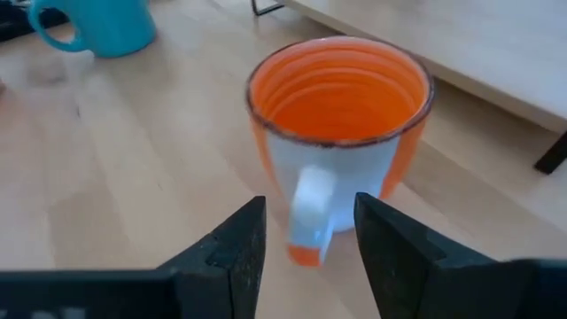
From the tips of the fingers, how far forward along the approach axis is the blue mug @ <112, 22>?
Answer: For the fingertips to be even with the blue mug @ <112, 22>, the arm must advance 29.8 cm.
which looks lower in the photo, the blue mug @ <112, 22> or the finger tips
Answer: The finger tips are lower in the photo.
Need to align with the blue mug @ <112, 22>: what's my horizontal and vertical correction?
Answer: The alignment correction needed for the blue mug @ <112, 22> in the end effector's frame is 22.4 cm left and 9.1 cm up.
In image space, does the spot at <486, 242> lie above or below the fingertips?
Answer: In the image, the spot at <486, 242> is below the fingertips.
